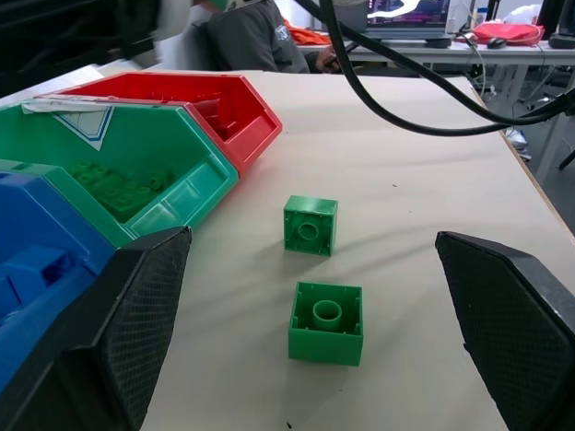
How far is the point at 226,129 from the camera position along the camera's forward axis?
0.299 m

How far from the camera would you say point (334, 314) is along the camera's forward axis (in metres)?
0.163

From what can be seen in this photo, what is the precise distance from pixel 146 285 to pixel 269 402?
97mm

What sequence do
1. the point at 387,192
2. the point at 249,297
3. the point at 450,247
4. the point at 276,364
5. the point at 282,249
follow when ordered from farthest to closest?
the point at 387,192
the point at 282,249
the point at 249,297
the point at 276,364
the point at 450,247

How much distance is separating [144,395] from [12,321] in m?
0.085

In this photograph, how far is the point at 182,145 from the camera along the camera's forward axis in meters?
0.251

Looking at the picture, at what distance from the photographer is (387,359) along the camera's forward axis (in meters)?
0.159

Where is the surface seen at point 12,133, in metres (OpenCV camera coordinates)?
(-0.201, -0.060, 0.264)

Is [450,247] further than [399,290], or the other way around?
[399,290]

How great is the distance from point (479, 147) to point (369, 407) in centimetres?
31.2

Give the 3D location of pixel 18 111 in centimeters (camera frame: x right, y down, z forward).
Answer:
(-19.8, -7.7, 26.6)

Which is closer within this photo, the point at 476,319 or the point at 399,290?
the point at 476,319

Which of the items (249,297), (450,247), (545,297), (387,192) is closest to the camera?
(545,297)

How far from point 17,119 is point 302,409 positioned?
28.2cm

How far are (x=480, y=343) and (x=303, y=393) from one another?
8.9 cm

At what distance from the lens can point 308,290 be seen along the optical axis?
6.66 inches

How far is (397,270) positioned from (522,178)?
179 millimetres

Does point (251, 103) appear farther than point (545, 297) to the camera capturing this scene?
Yes

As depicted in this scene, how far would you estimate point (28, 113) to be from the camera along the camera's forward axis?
27.0 cm

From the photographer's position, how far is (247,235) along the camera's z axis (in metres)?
0.245

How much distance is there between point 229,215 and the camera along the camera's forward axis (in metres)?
0.266

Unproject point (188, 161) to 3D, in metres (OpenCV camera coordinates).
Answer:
(-0.069, -0.038, 0.255)

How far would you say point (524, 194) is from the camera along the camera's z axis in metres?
0.285
